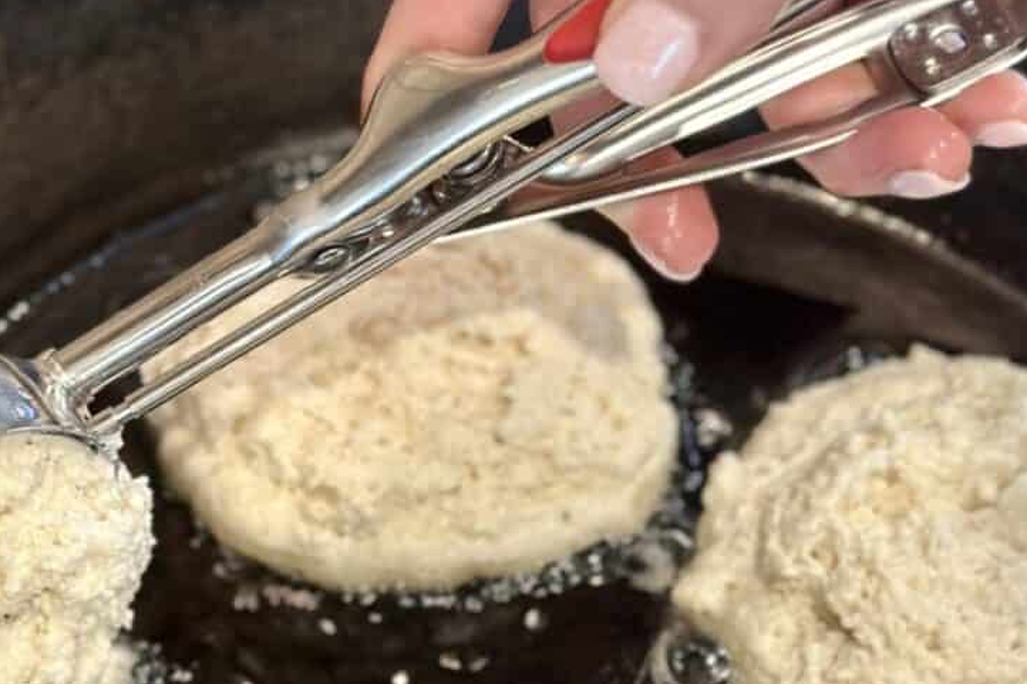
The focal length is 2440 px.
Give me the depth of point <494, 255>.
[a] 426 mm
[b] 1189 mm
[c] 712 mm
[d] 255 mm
a
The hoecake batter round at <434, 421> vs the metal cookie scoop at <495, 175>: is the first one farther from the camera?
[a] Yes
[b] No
a
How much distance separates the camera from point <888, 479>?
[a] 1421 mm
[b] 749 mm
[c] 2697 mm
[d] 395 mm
d
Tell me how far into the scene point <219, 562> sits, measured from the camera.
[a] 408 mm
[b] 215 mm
a
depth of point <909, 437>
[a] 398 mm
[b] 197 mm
a
